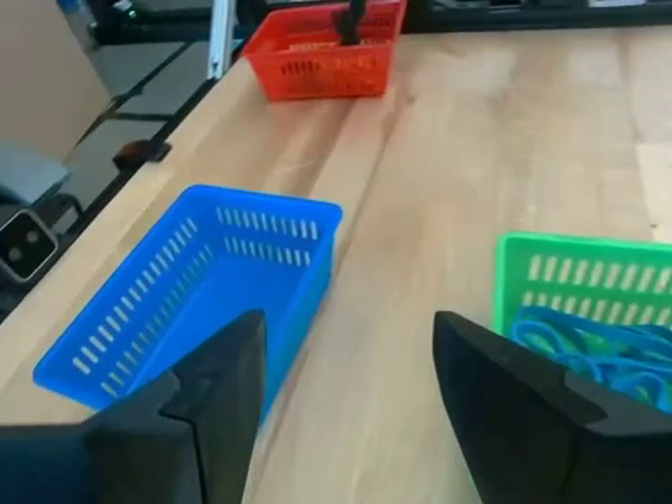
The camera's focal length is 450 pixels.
Question: Would translating the green basket @ column 611, row 280 in the image's +x direction increase its horizontal distance from the gripper?
Answer: yes

Question: Considering the blue basket @ column 231, row 256 and the red basket @ column 307, row 67, which is closer to the gripper's fingertip position?
Answer: the blue basket

Question: Relative to where the red basket @ column 307, row 67 is, is the green basket @ column 611, row 280 farther from the lens or closer to it?
Answer: closer

